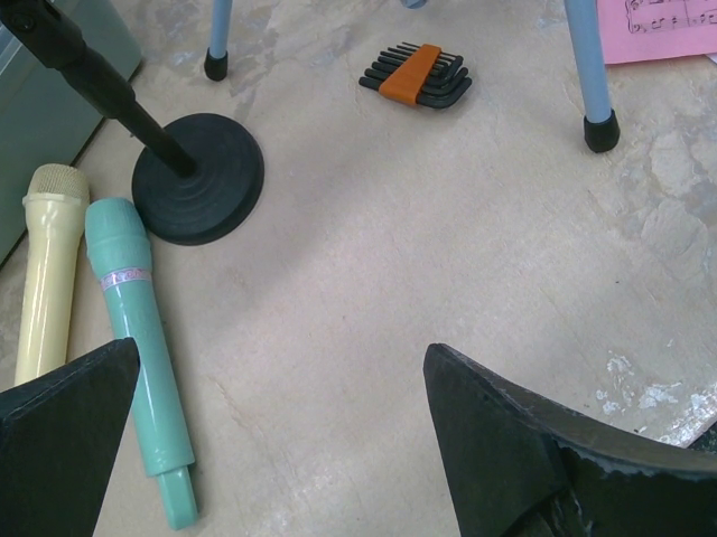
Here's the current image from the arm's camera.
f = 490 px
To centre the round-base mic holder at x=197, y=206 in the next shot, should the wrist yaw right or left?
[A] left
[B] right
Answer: [A]
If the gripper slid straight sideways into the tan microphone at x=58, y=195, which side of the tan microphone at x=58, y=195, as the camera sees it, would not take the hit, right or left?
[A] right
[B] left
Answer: [B]
